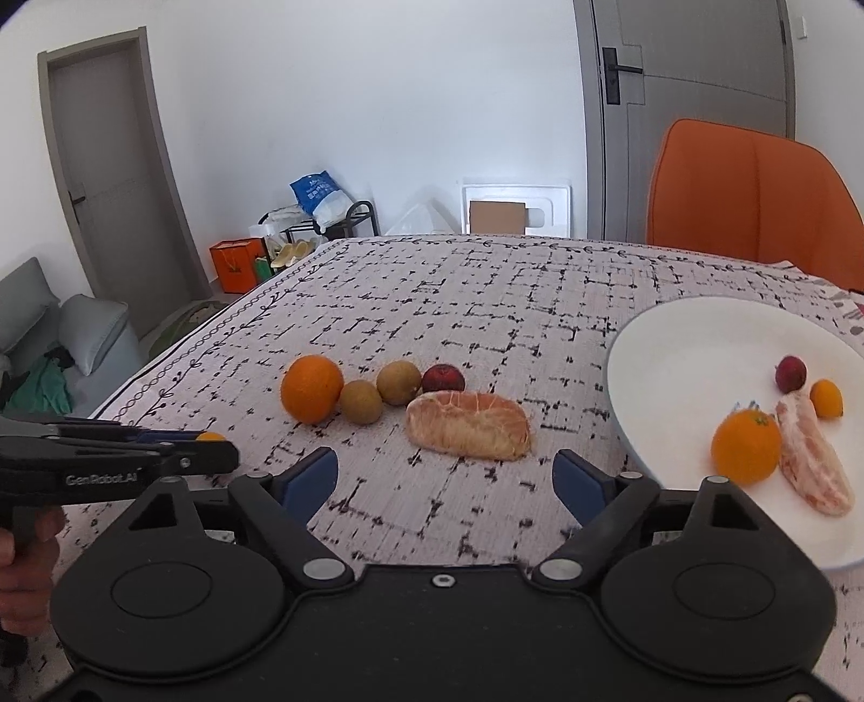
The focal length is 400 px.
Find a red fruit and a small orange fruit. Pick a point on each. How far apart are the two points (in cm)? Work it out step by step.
Red fruit: at (442, 376), depth ≈ 24.0 cm
Small orange fruit: at (313, 381), depth ≈ 23.0 cm
Offset across the image ≈ 7.6 cm
Depth offset = 24.0 - 23.0 = 1.0 cm
Straight-line distance = √(offset across the image² + depth offset²) = √(7.6² + 1.0²) = 7.7 cm
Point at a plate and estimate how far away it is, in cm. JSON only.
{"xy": [691, 359], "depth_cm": 22.4}
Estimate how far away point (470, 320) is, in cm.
31.1
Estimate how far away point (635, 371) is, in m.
0.205
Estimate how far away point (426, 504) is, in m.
0.187
